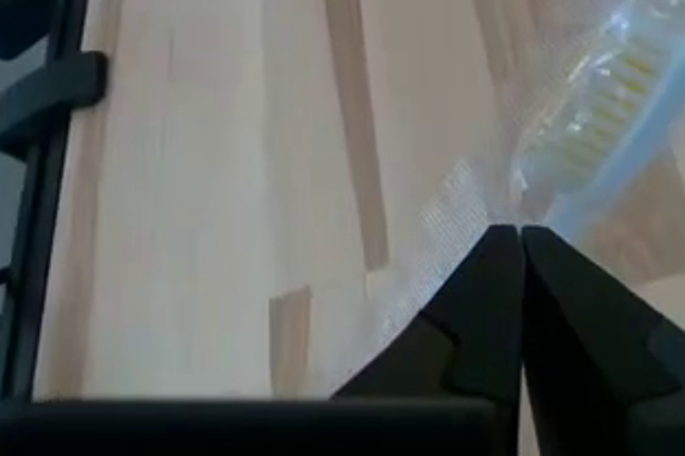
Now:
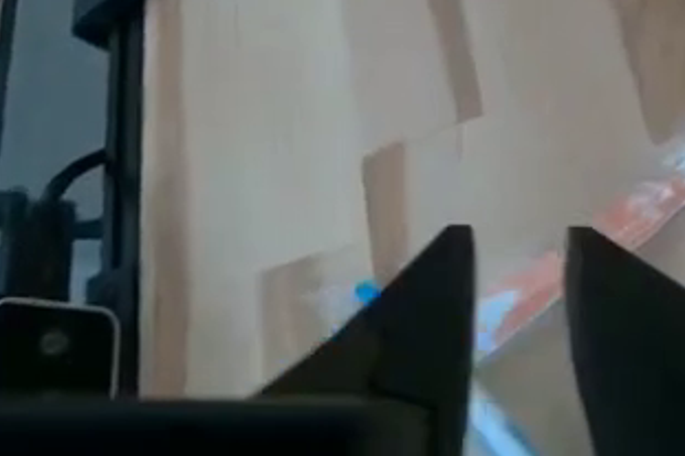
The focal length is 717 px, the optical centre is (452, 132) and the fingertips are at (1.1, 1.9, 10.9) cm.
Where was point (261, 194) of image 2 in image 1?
[166, 327]
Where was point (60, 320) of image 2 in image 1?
out of view
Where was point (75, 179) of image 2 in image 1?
out of view
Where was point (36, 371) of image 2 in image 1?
out of view
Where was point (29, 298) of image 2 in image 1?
out of view
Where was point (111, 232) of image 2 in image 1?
[5, 356]
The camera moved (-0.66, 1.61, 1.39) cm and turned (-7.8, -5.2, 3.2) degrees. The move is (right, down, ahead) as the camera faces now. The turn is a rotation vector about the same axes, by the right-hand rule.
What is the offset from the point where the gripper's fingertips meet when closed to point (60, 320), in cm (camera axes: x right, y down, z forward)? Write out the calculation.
In image 1: out of view, so can't triangulate
Estimated depth ≈ 22.1 cm
Right of the camera = (x - centre x) · depth / focal length = (60 - 452) · 22.1 / 717 = -12.1 cm
Down from the camera = (y - centre y) · depth / focal length = (320 - 132) · 22.1 / 717 = 5.8 cm
Offset = (right, down, depth) - fingertips = (-12.1, 5.8, 22.1) - (1.1, 1.9, 10.9) = (-13.2, 3.9, 11.2) cm
Would closing now pinch that exact spot? no
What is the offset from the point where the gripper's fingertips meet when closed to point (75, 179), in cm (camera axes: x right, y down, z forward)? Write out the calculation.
In image 1: out of view, so can't triangulate
Estimated depth ≈ 26.8 cm
Right of the camera = (x - centre x) · depth / focal length = (75 - 452) · 26.8 / 717 = -14.1 cm
Down from the camera = (y - centre y) · depth / focal length = (179 - 132) · 26.8 / 717 = 1.8 cm
Offset = (right, down, depth) - fingertips = (-14.1, 1.8, 26.8) - (1.1, 1.9, 10.9) = (-15.2, -0.1, 15.9) cm
Would closing now pinch that exact spot? no
